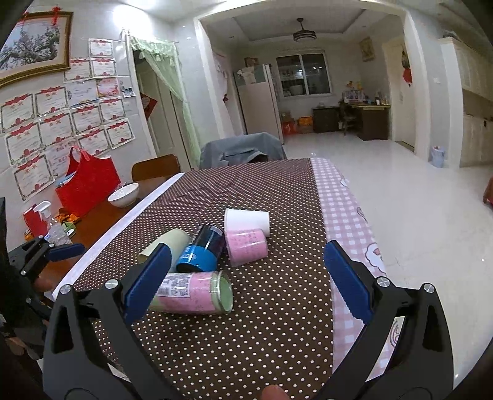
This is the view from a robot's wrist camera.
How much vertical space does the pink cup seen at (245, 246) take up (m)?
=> 0.059 meters.
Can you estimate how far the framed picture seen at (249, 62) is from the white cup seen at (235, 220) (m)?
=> 4.037 meters.
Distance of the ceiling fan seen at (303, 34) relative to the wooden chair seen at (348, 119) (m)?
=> 2.035 meters.
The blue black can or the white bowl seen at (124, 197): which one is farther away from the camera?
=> The white bowl.
